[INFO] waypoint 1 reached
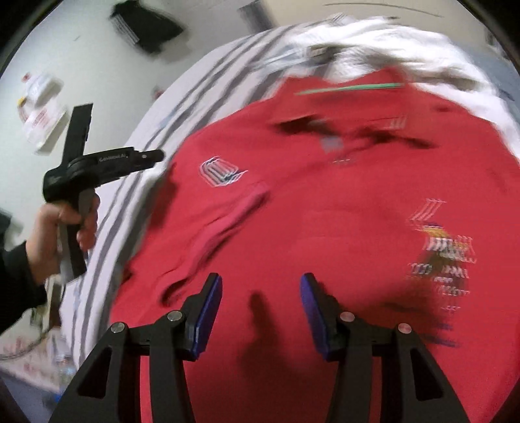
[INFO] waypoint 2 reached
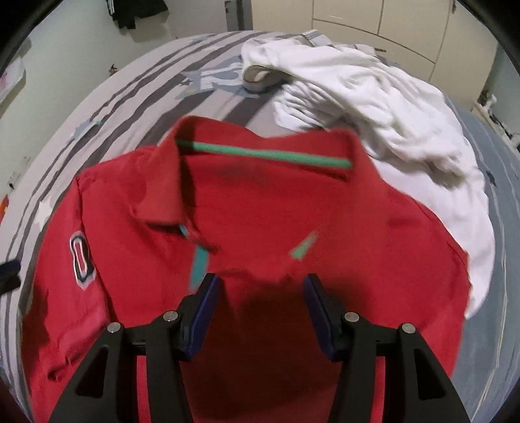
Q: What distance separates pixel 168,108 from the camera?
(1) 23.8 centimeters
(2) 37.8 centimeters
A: 1
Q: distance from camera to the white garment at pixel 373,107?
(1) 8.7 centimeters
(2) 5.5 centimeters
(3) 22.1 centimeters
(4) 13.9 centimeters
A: 4
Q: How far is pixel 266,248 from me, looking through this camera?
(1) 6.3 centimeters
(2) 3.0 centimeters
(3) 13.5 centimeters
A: 3
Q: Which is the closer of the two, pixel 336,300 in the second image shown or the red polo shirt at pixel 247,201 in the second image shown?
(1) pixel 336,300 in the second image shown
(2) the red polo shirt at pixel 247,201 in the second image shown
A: 1
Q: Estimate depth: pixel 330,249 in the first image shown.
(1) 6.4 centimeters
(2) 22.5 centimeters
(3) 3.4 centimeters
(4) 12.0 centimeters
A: 4
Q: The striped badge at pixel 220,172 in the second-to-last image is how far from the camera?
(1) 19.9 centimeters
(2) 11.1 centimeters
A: 1
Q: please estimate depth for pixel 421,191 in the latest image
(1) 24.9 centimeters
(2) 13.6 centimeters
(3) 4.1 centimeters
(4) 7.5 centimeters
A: 2
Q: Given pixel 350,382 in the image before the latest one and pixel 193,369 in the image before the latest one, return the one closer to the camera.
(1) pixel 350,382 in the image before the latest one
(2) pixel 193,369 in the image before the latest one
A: 1
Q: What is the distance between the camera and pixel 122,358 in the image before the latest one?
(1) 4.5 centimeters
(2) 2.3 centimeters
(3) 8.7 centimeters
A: 1
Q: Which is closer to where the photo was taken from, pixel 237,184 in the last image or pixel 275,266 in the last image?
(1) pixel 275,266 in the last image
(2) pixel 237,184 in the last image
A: 1
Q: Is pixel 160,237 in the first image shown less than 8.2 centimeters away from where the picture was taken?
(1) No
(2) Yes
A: 1
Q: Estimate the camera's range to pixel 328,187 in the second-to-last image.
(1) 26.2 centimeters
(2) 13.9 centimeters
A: 2
